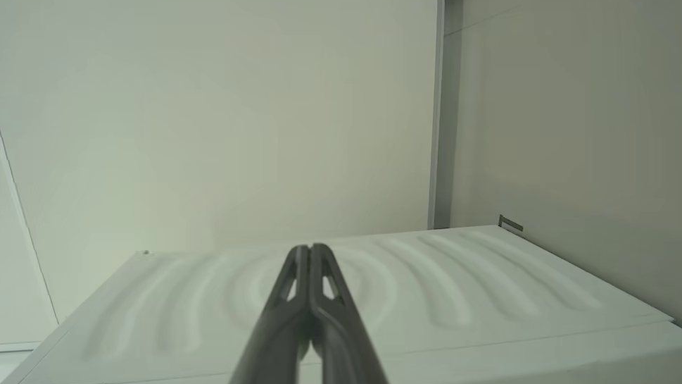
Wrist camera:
[INFO] Distance (the spot at pixel column 659, row 131, the spot at pixel column 419, row 96) (millimeters): 520
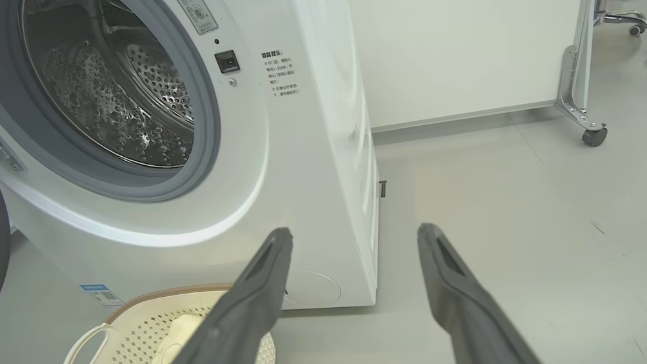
[INFO] Distance (the spot at pixel column 362, row 302, the spot at pixel column 604, row 48) (millimeters): 1561
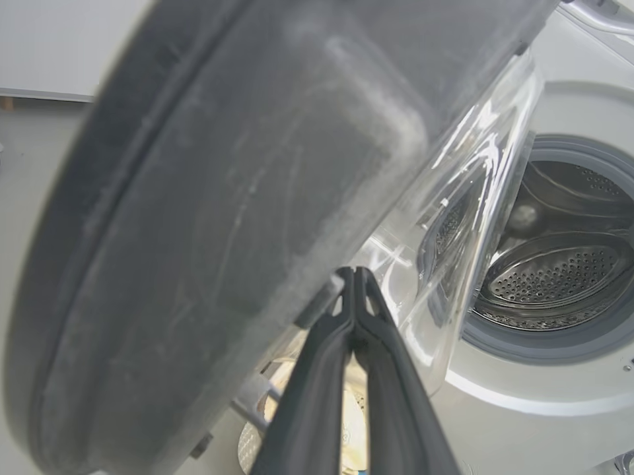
[INFO] Distance (the spot at pixel column 620, row 282, the spot at pixel column 24, row 51) (millimeters): 1169
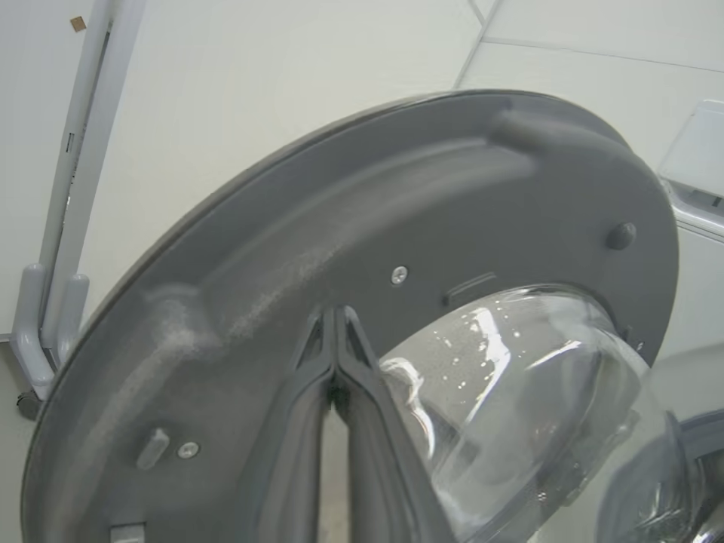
[INFO] Distance (the spot at pixel column 723, row 128, the spot at pixel column 11, row 495) (millimeters): 935
